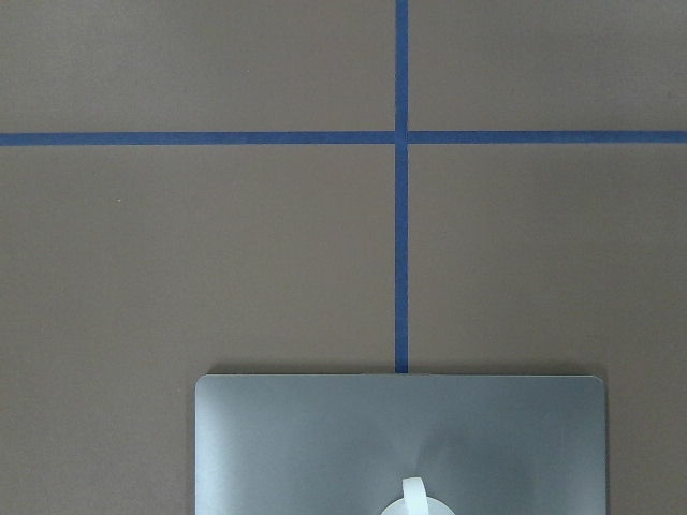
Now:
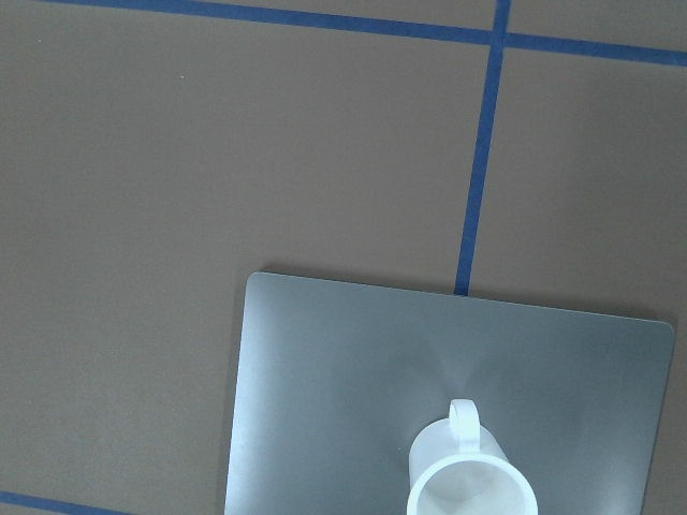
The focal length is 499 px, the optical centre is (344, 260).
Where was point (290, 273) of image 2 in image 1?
[237, 371]
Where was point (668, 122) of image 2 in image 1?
[563, 193]
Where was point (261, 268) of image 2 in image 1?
[208, 371]
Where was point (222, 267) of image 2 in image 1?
[171, 374]
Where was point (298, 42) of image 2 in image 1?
[223, 159]
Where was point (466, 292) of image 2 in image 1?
[406, 369]
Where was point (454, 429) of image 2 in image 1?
[409, 508]
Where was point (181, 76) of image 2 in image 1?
[119, 200]
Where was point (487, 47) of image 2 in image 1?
[393, 146]
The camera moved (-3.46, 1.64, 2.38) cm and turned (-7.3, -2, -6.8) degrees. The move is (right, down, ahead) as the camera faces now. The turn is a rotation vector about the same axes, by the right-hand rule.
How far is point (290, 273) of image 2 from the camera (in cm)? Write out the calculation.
Same point in image 1: (237, 371)
Lens distortion: small
With the camera's turn undone = (237, 371) rotated by (7.3, 2, 6.8) degrees = (249, 293)
Disparity in x = 249 − 290 = -41 px
Pixels from centre = 249 − 344 = -95 px
Depth = (focal length × move right − pixels from centre × move ahead) ÷ disparity = (499 × (-3.46) − (-95) × 2.38) ÷ (-41) = (-1726.54 − (-226.1)) ÷ (-41) = -1500.44 ÷ (-41) = 36.6 cm
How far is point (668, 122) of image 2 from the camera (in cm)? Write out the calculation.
Same point in image 1: (563, 193)
Lens distortion: small
With the camera's turn undone = (563, 193) rotated by (7.3, 2, 6.8) degrees = (600, 154)
Disparity in x = 600 − 668 = -68 px
Pixels from centre = 600 − 344 = 256 px
Depth = (focal length × move right − pixels from centre × move ahead) ÷ disparity = (499 × (-3.46) − 256 × 2.38) ÷ (-68) = (-1726.54 − 609.28) ÷ (-68) = -2335.82 ÷ (-68) = 34.4 cm
